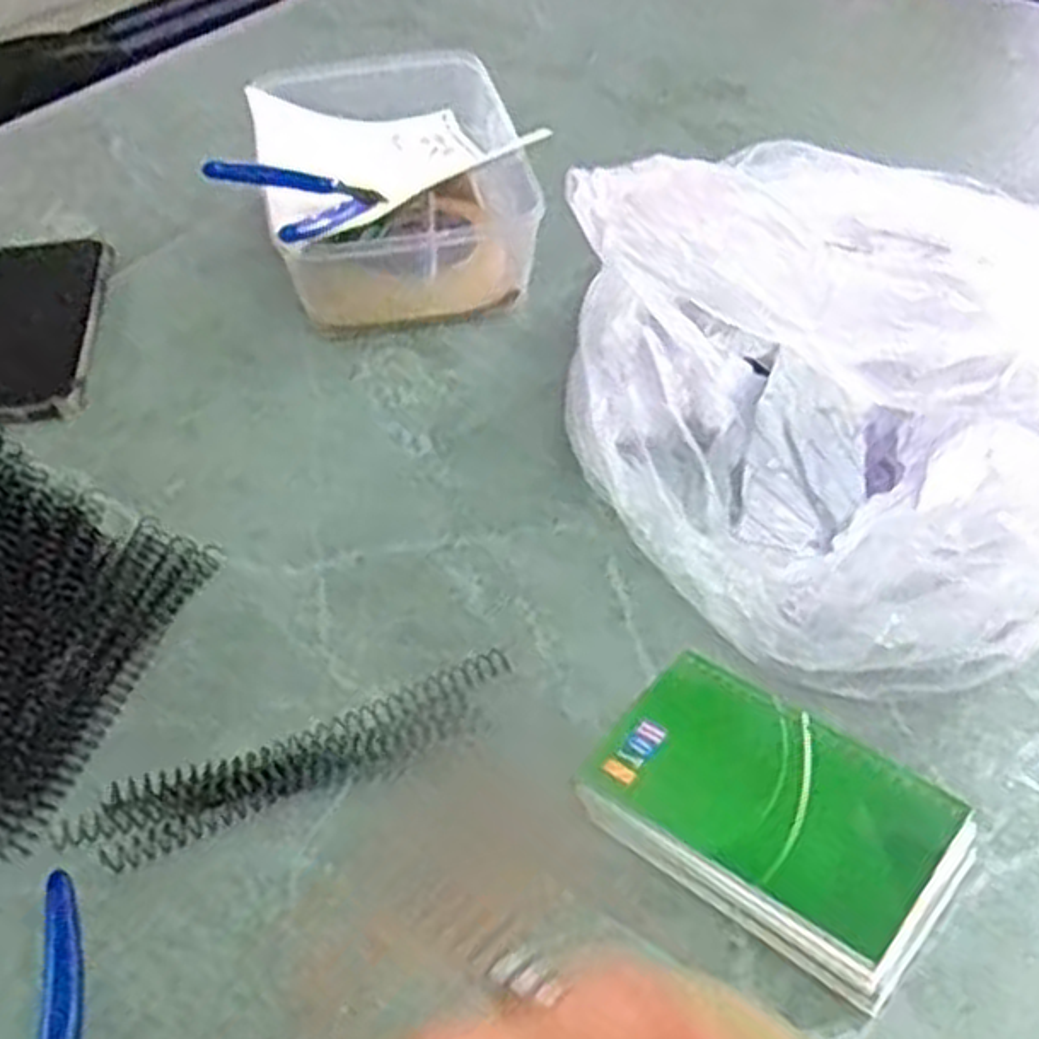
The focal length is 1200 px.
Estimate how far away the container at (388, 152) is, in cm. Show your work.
Edge pixels: (265, 221), (536, 175)
Actual size ≈ 17.6 cm
Size in pixels = √((536 − 265)² + (221 − 175)²) = 275 px
Distance from the camera = focal length × actual size / size in pixels = 1200 × 17.6 / 275 = 76.8 cm
